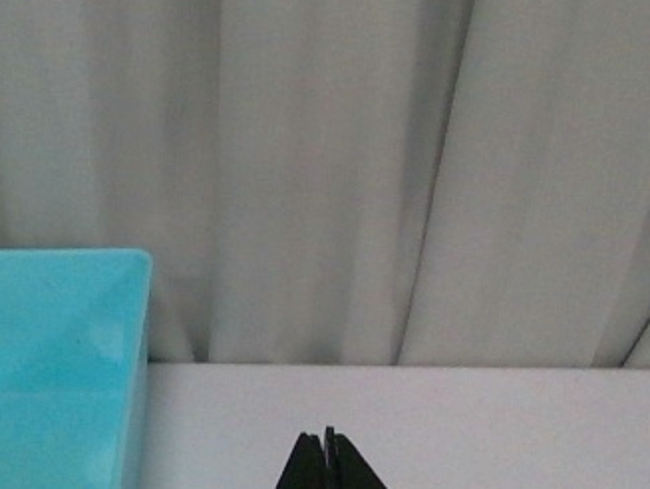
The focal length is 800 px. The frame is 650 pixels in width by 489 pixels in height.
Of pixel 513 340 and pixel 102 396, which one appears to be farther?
pixel 513 340

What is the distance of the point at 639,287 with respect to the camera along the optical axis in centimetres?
53.4

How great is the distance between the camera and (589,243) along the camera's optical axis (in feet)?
1.632

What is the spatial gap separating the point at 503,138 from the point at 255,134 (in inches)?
5.35

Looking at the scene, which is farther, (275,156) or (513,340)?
(513,340)

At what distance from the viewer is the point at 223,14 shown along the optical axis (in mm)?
399

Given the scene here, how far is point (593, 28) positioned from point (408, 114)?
101mm

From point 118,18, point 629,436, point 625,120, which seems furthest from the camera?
point 629,436

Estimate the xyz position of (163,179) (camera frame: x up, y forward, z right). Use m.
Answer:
(0.038, 0.465, -0.096)

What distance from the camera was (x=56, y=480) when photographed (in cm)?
42.4

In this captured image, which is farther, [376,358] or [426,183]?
[376,358]

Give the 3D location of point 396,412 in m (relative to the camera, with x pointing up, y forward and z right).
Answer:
(-0.106, 0.507, 0.044)

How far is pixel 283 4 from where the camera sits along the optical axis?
39.9 cm

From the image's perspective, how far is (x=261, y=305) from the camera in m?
0.510

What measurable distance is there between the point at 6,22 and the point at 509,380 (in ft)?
1.257

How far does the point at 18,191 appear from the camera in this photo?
0.446m

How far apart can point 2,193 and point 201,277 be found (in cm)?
13.3

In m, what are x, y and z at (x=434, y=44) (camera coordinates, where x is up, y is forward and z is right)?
(0.107, 0.437, 0.057)

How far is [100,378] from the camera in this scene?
48.3 centimetres

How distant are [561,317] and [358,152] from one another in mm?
186

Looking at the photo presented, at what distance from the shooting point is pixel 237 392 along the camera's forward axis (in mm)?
510

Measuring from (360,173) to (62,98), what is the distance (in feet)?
0.560

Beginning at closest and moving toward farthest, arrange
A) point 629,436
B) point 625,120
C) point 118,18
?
point 118,18 < point 625,120 < point 629,436
